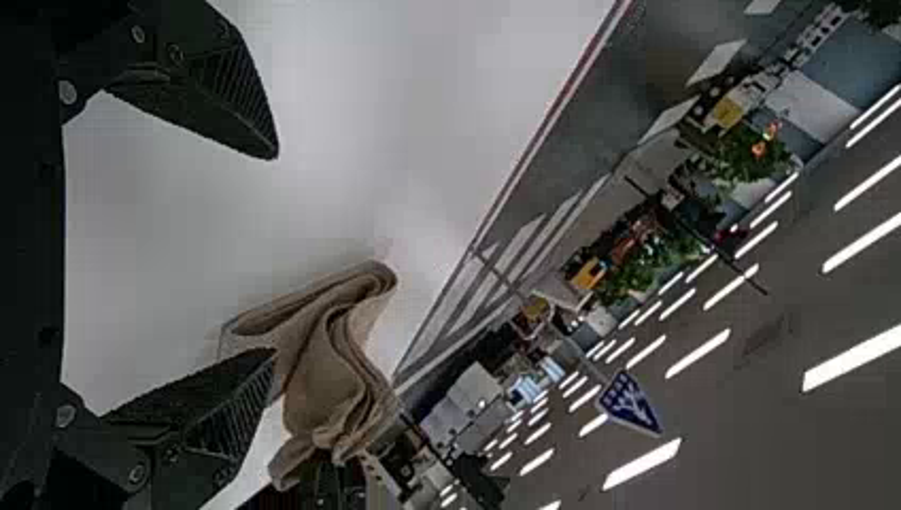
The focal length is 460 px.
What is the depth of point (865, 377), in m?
3.33
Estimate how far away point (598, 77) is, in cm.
314.6
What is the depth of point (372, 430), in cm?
41.7
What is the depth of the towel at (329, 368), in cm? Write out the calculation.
True span: about 15.7 cm
Endpoints: (297, 291), (363, 448)
Span in the image = sqrt((363 - 297)^2 + (448 - 291)^2) = 170 px
Depth = focal length * true span / span in the image = 460 * 15.7 / 170 = 42.5 cm
